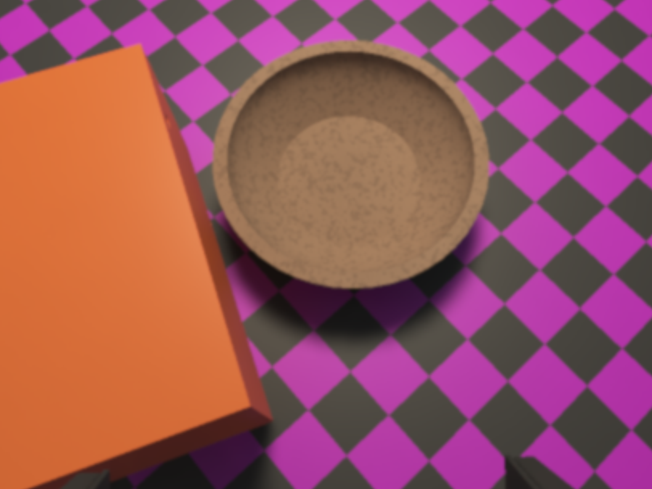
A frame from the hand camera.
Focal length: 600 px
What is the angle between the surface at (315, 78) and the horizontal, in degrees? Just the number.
52
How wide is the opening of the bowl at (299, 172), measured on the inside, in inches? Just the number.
3.4
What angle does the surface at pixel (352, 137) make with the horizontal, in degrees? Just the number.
0
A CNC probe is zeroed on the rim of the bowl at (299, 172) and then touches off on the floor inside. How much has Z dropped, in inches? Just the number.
0.8
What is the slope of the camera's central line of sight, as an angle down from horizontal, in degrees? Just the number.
71
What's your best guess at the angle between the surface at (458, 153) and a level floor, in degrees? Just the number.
54
